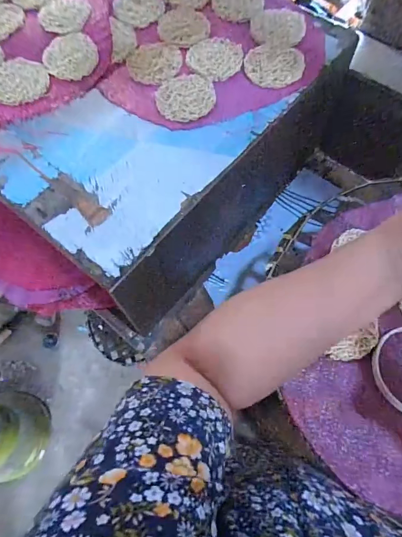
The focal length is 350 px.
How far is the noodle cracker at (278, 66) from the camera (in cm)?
49.2
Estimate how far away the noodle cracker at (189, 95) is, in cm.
47.2
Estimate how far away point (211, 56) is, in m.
0.497
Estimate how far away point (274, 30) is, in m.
0.519
